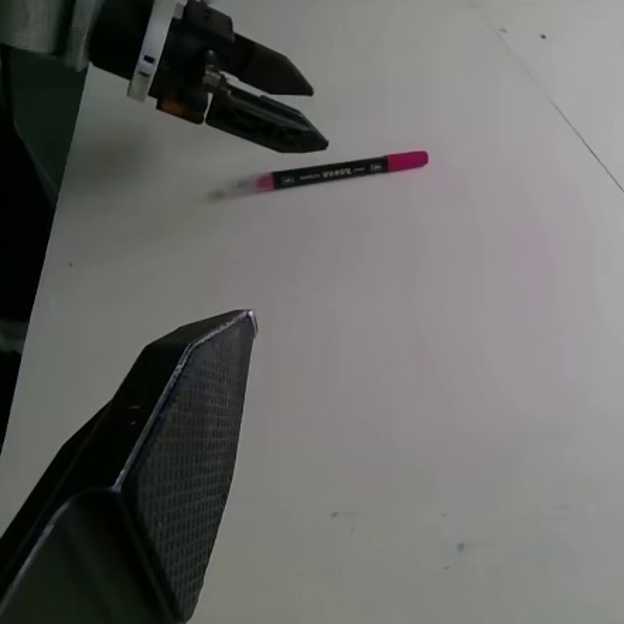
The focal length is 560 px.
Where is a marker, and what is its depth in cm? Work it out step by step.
Pixel: (270, 181)
Opposite edges: (239, 186), (428, 157)
Span in the image = √((428 - 239)² + (186 - 157)²) = 191 px
Real span ≈ 13.5 cm
Distance from the camera = focal length · real span / span in the image = 560 · 13.5 / 191 = 39.6 cm
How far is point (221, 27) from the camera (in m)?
0.323
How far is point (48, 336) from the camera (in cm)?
28.5
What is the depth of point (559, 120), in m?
0.468
